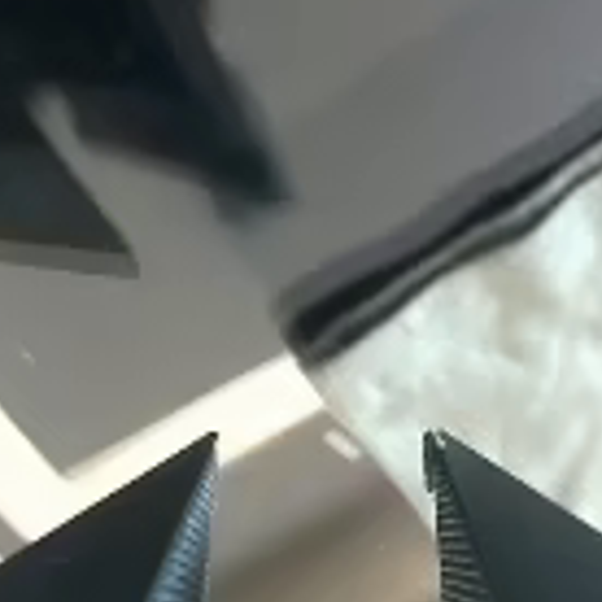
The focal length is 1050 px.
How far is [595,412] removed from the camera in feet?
0.837

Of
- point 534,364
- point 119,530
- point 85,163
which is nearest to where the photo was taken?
point 119,530

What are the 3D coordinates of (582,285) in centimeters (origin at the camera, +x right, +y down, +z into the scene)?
(6.0, -0.3, 22.5)

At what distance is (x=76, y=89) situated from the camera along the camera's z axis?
16.1 cm

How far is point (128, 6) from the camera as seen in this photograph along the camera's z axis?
15.7 centimetres

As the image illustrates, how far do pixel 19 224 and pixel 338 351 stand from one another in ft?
0.230

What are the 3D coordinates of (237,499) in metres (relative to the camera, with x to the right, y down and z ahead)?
(-0.014, 0.044, 0.234)

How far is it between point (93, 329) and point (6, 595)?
0.116 meters

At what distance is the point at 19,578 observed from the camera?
0.080 m

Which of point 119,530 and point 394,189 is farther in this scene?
point 394,189

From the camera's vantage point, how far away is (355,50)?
0.177 m

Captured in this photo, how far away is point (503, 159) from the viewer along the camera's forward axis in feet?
0.667

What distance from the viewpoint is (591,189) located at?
0.209m

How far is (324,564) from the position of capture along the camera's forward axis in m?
0.261

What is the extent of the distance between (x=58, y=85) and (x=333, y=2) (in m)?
0.046

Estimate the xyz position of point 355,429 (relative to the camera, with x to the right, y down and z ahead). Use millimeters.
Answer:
(12, 28, 226)

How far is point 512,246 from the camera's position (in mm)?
210

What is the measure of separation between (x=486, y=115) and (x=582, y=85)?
0.068 feet

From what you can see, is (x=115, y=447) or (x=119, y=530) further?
(x=115, y=447)

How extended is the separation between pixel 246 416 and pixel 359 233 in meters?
0.047

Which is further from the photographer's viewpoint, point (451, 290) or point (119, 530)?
point (451, 290)

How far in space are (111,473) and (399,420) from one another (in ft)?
0.204

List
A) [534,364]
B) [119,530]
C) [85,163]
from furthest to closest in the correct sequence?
[534,364] → [85,163] → [119,530]
